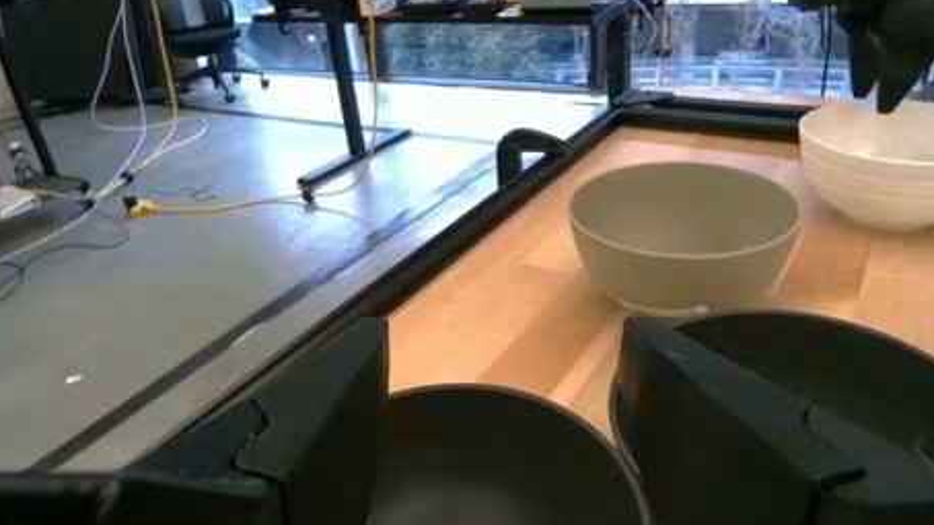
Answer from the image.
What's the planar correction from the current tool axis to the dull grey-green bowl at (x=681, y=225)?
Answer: Move the gripper 16.7 cm to the right and 11.3 cm down.
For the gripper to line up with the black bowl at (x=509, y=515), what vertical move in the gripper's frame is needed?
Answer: 16.3 cm down in the wrist view.
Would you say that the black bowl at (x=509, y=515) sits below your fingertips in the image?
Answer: Yes.
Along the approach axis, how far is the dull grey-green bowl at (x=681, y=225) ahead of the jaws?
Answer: 38.4 cm in the pointing direction.
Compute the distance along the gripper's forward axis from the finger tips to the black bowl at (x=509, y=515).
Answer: 13.8 cm or so.
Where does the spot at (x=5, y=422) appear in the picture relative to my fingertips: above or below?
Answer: In the picture, the spot at (x=5, y=422) is below the fingertips.
